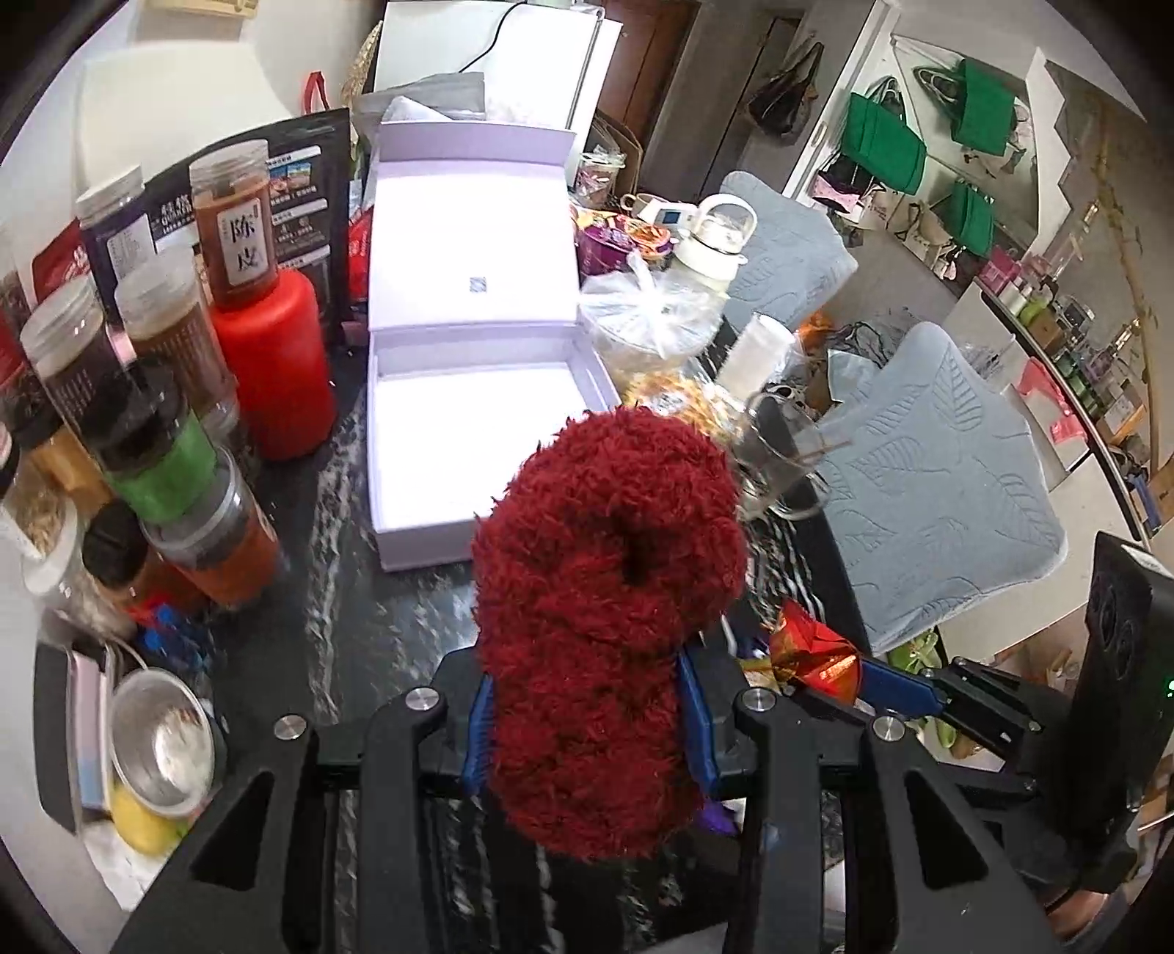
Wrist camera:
If the red canister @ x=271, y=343 should be pushed away from the fluffy dark red scrunchie, do the fingers go on its left or right side in the camera image?
right
Suppose the photo fades out column by column, beginning on the left. Is the red canister gone before the middle of the picture?
yes
Trimming the image from the top edge downward, which of the fluffy dark red scrunchie or the red canister stays visible longer?
the fluffy dark red scrunchie
Sweeping upward from the bottom border of the picture, would the red canister be reached after the fluffy dark red scrunchie?
yes
